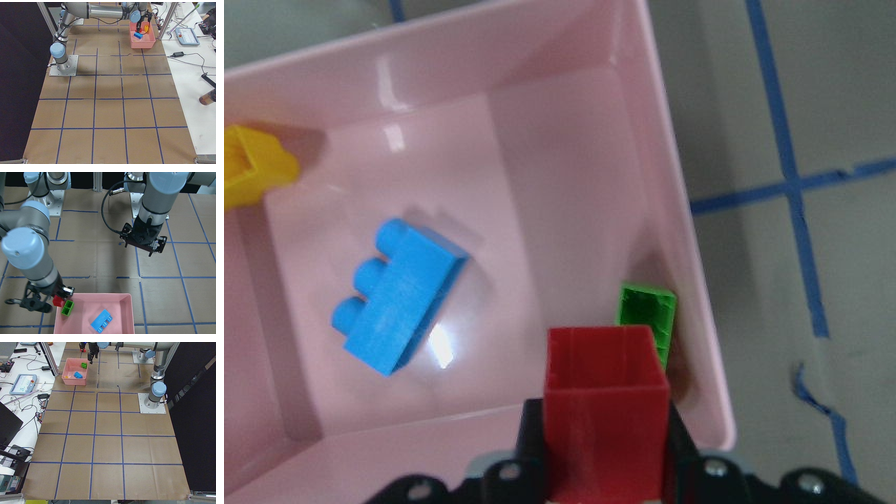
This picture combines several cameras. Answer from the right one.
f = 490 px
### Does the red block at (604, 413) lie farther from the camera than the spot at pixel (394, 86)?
no

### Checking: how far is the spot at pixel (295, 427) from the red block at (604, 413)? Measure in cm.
33.8

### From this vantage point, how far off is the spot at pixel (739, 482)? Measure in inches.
4.2

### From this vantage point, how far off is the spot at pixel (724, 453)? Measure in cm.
12.0

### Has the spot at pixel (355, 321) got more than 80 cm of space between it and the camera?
no

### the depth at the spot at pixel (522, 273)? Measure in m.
0.346

